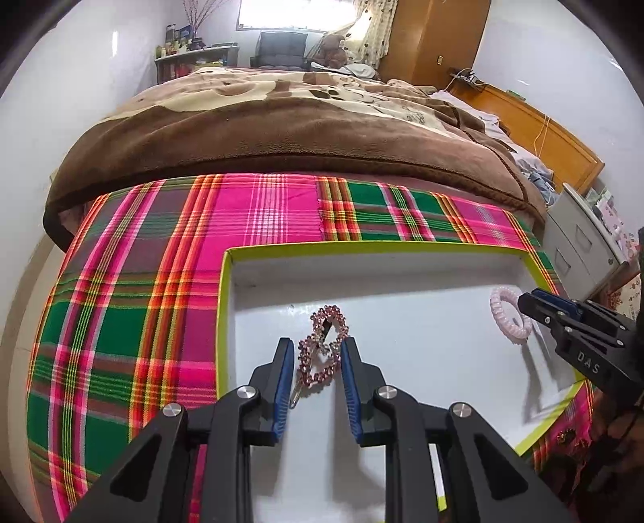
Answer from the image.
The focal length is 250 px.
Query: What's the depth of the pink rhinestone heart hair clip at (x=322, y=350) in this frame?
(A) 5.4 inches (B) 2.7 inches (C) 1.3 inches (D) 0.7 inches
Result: A
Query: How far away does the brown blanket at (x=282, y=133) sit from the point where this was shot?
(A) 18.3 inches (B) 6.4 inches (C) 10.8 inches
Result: A
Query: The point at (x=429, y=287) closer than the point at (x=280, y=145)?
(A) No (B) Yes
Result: B
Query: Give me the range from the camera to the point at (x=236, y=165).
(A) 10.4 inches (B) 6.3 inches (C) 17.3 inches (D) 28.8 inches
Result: C
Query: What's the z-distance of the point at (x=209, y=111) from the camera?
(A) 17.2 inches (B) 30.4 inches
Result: A
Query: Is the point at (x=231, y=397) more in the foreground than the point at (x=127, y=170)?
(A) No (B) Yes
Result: B
